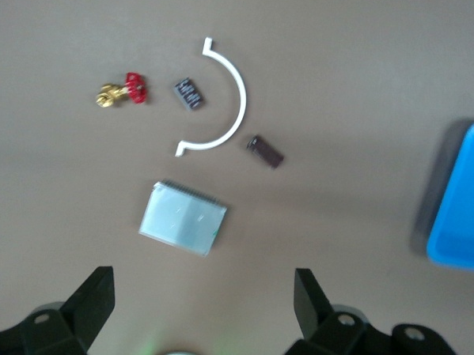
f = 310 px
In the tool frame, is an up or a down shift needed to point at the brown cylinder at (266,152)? up
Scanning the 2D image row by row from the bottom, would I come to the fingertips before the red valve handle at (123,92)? Yes
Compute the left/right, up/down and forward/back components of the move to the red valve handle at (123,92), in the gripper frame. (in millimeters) left: 156 / up: 158 / forward: 355
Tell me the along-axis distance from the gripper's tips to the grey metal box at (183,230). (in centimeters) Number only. 37.7
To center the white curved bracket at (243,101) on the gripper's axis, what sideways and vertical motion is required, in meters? right: 0.043 / up: 0.143
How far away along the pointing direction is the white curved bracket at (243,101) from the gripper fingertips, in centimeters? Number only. 35.9
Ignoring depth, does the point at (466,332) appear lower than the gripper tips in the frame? Yes
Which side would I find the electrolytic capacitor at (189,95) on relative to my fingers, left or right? left
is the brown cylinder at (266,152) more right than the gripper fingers Yes
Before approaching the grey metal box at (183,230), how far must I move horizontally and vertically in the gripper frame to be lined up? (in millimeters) left: 62 / down: 82
